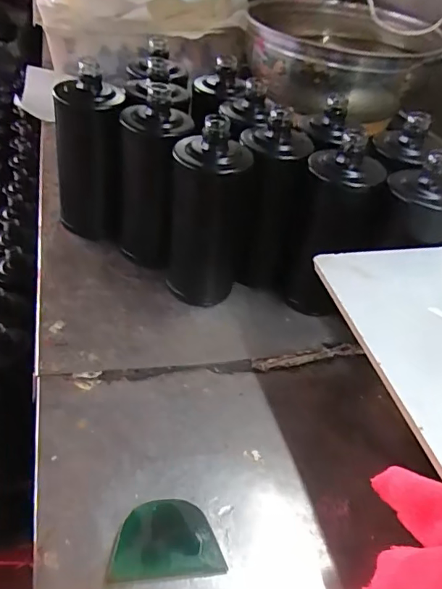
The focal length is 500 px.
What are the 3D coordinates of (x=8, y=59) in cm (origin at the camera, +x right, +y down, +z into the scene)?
(-69.0, -75.6, 168.2)

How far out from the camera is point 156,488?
381 millimetres

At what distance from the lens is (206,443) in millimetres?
420

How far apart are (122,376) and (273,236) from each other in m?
0.218

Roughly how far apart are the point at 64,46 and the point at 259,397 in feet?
2.505

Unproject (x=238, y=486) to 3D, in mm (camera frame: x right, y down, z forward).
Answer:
(14, 157, 392)

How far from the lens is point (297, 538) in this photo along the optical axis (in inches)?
14.21

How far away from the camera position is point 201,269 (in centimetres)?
60.2

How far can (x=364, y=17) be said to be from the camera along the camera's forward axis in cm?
95.0

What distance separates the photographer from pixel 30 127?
117.8cm

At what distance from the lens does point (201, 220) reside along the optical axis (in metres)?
0.543

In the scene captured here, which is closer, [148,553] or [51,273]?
[148,553]

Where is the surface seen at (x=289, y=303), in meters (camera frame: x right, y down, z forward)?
(0.082, 0.012, 0.595)

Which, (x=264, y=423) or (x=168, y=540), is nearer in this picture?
(x=168, y=540)

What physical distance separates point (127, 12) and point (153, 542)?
83.5cm

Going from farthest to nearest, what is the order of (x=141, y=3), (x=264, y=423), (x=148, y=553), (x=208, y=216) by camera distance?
(x=141, y=3) > (x=208, y=216) > (x=264, y=423) > (x=148, y=553)

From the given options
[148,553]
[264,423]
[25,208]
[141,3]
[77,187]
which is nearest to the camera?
[148,553]

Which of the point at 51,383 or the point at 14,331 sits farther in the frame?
the point at 14,331

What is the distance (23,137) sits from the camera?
1.145 m

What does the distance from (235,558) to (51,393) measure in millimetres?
218

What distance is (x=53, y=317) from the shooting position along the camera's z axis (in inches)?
20.54

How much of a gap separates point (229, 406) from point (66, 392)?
151mm
